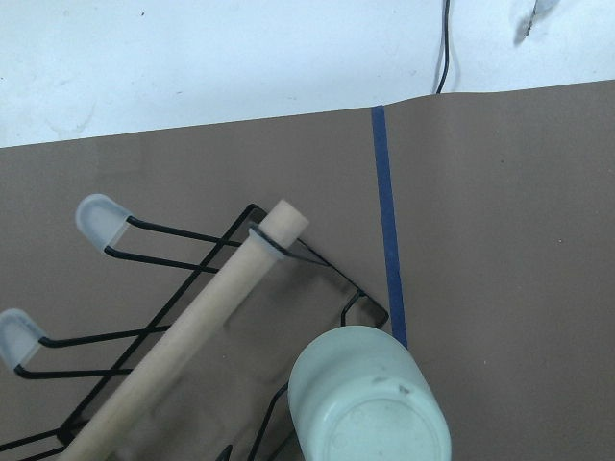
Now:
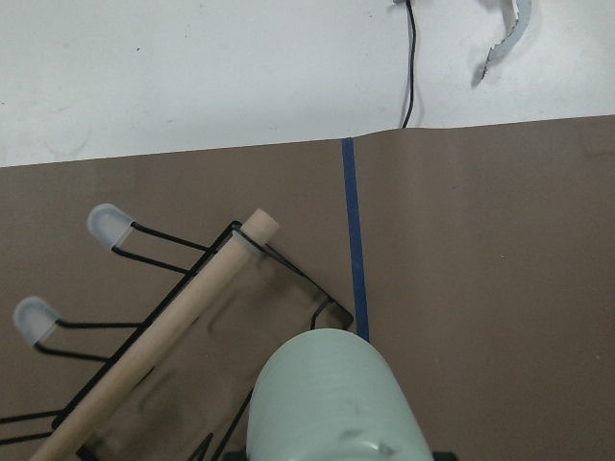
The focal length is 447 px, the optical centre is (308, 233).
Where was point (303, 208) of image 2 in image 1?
[327, 189]
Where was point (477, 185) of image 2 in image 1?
[529, 159]
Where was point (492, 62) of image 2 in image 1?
[538, 16]
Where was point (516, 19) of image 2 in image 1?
out of view
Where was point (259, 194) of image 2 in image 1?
[278, 173]
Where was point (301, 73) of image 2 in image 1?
[321, 34]
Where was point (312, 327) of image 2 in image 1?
[342, 323]
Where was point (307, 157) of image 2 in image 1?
[332, 129]
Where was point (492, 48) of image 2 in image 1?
[538, 1]
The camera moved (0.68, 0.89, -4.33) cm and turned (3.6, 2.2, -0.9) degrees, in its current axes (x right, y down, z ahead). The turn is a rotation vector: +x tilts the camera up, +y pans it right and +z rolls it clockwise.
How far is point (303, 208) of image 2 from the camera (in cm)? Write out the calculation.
In image 1: (327, 189)
Lens distortion: small
With the camera's turn undone = (327, 189) rotated by (-3.6, -2.2, 0.9) degrees = (310, 217)
Shift in y = 217 − 208 = 9 px, too small to triangulate
Depth by eye ≈ 38.9 cm
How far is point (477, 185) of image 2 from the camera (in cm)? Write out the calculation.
In image 1: (529, 159)
Lens distortion: small
With the camera's turn undone = (529, 159) rotated by (-3.6, -2.2, 0.9) degrees = (507, 192)
Shift in x = 507 − 477 = 30 px
Pixels from centre = 507 − 308 = 199 px
Depth = (focal length × move right − pixels from centre × move ahead) / shift = (447 × 0.68 − 199 × (-4.33)) / 30 = (303.96 − (-861.67)) / 30 = 1165.63 / 30 = 38.9 cm
